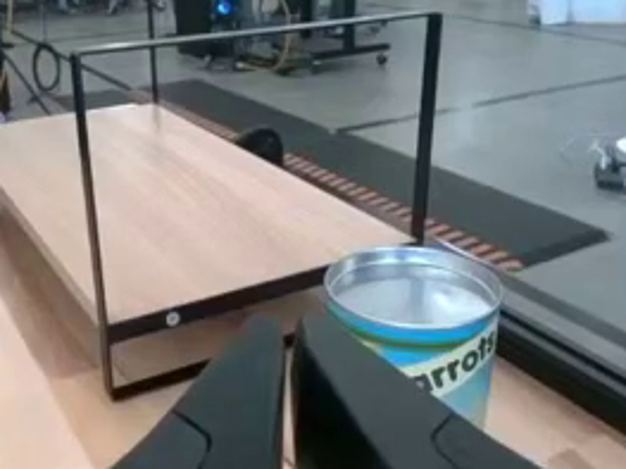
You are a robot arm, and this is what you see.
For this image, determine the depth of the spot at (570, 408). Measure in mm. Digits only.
402
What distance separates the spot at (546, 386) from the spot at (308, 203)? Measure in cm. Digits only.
19.4
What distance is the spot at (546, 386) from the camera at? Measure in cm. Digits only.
41.8
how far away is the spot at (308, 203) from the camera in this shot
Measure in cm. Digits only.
52.9
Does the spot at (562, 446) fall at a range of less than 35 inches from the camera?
Yes.
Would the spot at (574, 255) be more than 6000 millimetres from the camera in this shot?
No.
